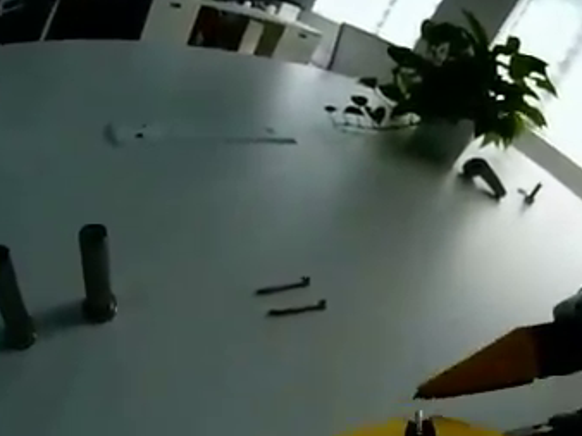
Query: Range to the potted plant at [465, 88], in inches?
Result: 27.9
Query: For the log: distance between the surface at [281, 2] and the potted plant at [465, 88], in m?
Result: 3.323
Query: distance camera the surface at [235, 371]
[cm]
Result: 22.9
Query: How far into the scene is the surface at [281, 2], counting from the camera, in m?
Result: 3.354
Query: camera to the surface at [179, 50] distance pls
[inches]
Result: 34.2
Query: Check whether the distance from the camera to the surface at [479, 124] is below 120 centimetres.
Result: Yes.
